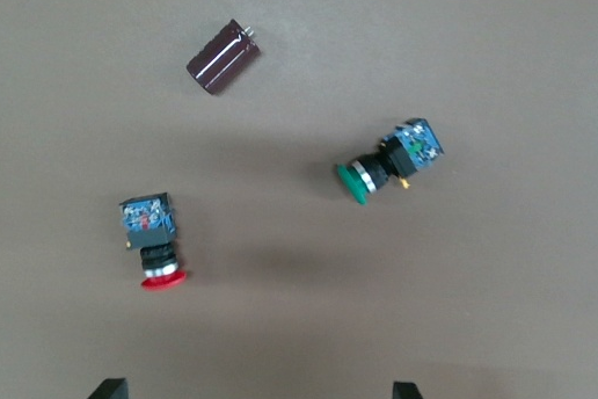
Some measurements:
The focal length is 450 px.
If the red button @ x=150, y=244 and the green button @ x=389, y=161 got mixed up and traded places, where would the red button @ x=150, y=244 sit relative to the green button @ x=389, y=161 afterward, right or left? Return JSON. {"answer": "right"}
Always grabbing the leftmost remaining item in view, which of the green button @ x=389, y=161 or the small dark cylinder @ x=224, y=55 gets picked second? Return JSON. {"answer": "the green button"}
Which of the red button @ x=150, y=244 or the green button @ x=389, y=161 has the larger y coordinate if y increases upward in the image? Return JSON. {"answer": "the green button"}
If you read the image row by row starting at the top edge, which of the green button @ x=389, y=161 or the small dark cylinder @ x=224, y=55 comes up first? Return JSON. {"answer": "the small dark cylinder"}
